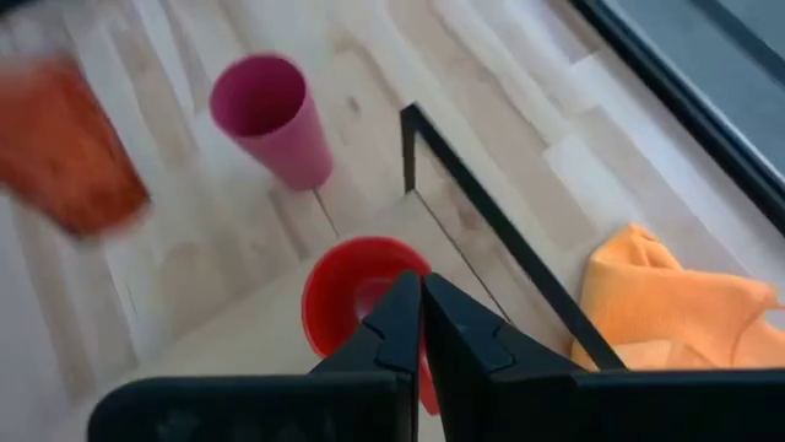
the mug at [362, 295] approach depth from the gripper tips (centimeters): 19.2
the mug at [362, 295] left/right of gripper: left
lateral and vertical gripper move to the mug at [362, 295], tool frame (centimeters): 3.4 left, then 11.9 down
